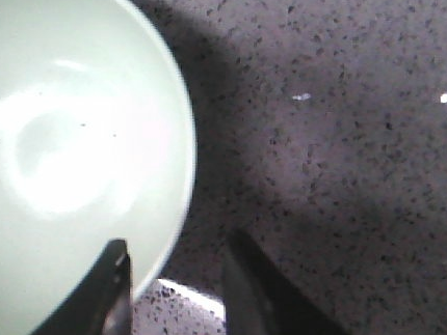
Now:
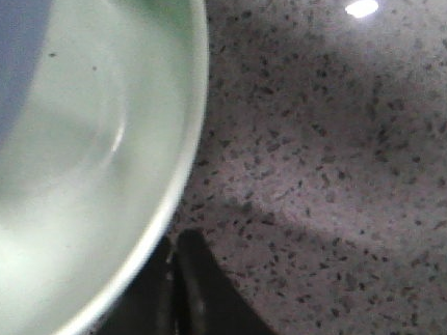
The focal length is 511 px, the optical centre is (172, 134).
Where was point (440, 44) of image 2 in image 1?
[351, 125]
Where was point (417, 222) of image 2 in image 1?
[334, 248]
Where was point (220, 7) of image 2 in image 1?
[202, 93]
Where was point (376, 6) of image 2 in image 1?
[309, 97]
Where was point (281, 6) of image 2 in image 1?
[244, 94]
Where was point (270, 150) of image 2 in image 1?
[236, 196]
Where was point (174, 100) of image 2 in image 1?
[169, 168]
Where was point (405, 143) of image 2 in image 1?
[327, 194]
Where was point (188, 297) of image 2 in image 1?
on the gripper
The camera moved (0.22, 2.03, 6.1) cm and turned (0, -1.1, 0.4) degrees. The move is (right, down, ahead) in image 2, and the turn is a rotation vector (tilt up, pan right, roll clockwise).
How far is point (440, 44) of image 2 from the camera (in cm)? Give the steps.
Match in image 1: (351, 125)
Lens distortion: small
Without the rotation = (351, 125) rotated by (0, 1.1, -0.4) degrees = (362, 124)
Parallax in y = 124 - 44 = 80 px
Pixels from centre = 124 - 134 = -10 px
Depth = (focal length * move down - pixels from centre * move ahead) / parallax = (511 * 2.03 - (-10) * 6.1) / 80 = (1037.33 - (-61)) / 80 = 1098.33 / 80 = 13.7 cm
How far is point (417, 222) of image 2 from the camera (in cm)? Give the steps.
Match in image 1: (334, 248)
Lens distortion: small
Without the rotation = (334, 248) rotated by (0, 1.1, -0.4) degrees = (346, 248)
Parallax in x = 346 - 417 = -71 px
Pixels from centre = 346 - 172 = 174 px
Depth = (focal length * move right - pixels from centre * move ahead) / parallax = (511 * 0.22 - 174 * 6.1) / (-71) = (112.42 - 1061.4) / (-71) = -948.98 / (-71) = 13.4 cm
